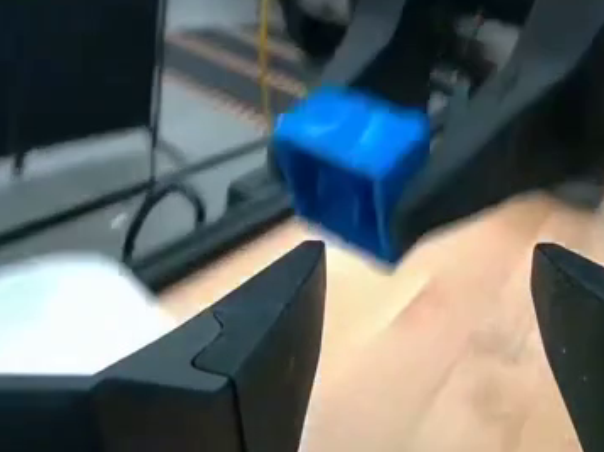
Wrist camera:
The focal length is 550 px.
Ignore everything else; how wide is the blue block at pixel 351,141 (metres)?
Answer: roughly 0.032 m
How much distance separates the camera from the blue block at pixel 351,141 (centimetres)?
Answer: 12.2 cm from the camera.
